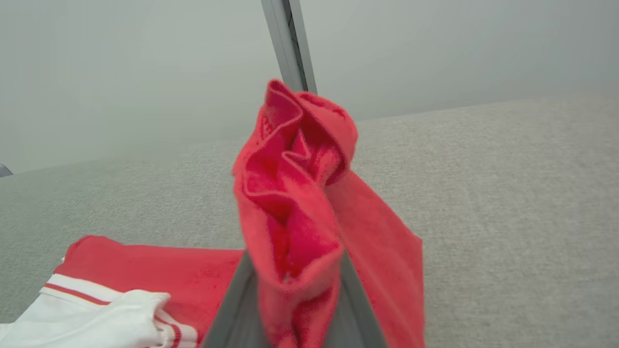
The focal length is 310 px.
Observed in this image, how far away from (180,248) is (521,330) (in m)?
0.23

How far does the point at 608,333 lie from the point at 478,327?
61mm

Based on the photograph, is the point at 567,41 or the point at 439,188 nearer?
the point at 439,188

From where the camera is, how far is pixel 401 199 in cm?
24.3

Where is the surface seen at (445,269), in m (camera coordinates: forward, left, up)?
(0.189, -0.084, -0.059)

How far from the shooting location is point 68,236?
293 mm

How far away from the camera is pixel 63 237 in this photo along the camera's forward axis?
0.29 meters

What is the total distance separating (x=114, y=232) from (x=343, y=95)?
1.638ft

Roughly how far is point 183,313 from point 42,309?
11.1 centimetres

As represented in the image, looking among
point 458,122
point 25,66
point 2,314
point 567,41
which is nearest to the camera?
point 2,314

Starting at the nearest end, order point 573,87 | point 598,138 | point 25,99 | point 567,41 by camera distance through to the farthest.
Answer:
point 598,138 → point 567,41 → point 573,87 → point 25,99

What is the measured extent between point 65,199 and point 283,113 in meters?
0.40

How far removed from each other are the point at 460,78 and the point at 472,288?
52.7 centimetres

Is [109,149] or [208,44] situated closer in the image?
[208,44]

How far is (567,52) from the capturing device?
54.2cm

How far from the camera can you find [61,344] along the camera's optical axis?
0.511ft

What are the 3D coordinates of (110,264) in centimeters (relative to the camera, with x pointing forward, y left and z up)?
(22.8, 15.5, -7.0)

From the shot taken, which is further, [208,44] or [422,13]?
[208,44]

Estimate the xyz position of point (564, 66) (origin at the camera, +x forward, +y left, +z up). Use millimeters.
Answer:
(557, -462, 196)

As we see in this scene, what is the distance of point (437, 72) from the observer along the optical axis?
1.953 ft

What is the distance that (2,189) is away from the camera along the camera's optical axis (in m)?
0.46

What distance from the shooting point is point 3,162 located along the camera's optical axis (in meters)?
0.92

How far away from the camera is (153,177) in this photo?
36.0 centimetres
